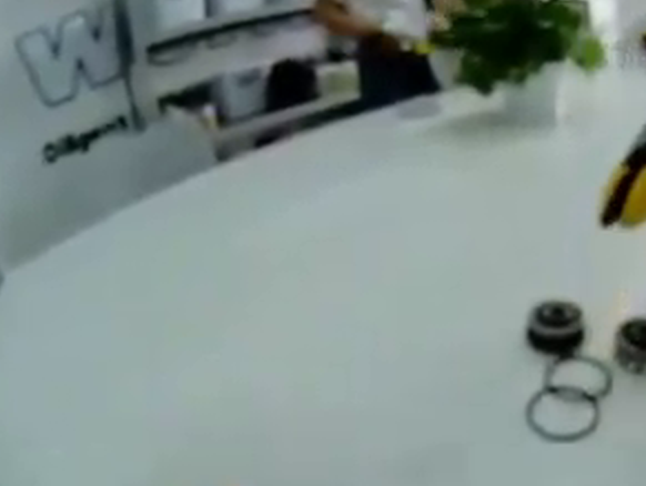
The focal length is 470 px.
**Find the distance between the point at <569, 58> and the camera. Tell me briefly.**
81.4 centimeters.

**Need depth of the point at <609, 116> from the camera. Tell me briefly.**
I'd say 85.4 centimeters.

**Which sits closer to the camera, the point at <624, 349> or the point at <584, 234>, in this frame? Tell me briefly.**
The point at <624, 349>.

**For this image, determine the depth of the point at <143, 178>. Tell me briefly.**
It's 128.2 centimeters away.

**Depth estimate for the point at <200, 309>, please. Tell me briefly.**
The camera is 49.5 centimeters from the point at <200, 309>.

**please estimate depth for the point at <584, 136>
Tell me briefly.**
It's about 74.1 centimeters away.

**How far apart are the point at <584, 136> and the point at <143, 178> in real space, point to point? Tell me briefly.**
They're about 112.2 centimeters apart.

